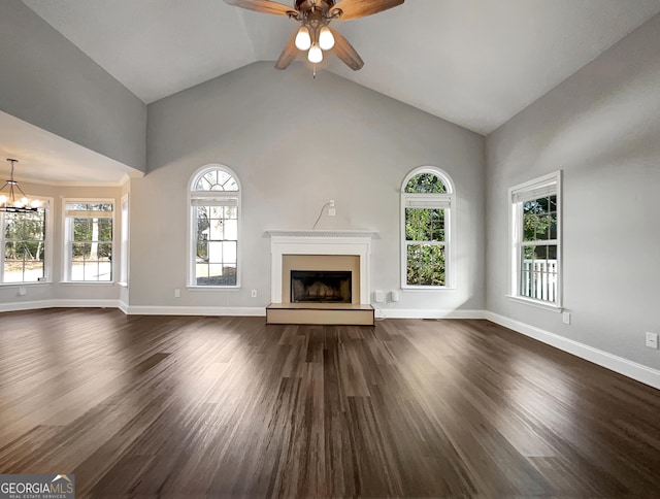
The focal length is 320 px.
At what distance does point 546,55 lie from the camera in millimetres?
3439

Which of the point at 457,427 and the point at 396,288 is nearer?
the point at 457,427

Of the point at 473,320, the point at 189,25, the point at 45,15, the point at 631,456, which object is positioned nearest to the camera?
the point at 631,456

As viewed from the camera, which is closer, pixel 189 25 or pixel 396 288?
pixel 189 25

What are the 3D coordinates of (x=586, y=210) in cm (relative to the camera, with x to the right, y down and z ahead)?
(272, -41, 337)

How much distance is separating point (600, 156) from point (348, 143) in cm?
336

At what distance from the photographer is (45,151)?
4199 millimetres

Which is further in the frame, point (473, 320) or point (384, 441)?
point (473, 320)

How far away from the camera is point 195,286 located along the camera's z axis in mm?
5445

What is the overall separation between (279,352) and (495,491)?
242 centimetres

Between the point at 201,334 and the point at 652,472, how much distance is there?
4.21 m

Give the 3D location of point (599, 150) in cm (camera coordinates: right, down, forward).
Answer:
(273, -101, 321)

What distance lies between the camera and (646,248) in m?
2.74

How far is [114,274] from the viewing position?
246 inches

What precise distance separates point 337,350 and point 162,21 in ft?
14.9

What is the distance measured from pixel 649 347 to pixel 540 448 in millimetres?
1844

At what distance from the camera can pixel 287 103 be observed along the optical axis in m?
5.40

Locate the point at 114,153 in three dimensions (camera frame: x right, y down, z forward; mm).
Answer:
(-3136, -1406, 4633)

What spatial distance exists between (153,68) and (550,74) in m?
5.29

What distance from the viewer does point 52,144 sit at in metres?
3.93

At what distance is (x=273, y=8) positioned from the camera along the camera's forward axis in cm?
264

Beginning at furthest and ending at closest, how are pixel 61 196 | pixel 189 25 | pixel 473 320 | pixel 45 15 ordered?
pixel 61 196
pixel 473 320
pixel 189 25
pixel 45 15

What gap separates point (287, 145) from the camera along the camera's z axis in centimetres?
538
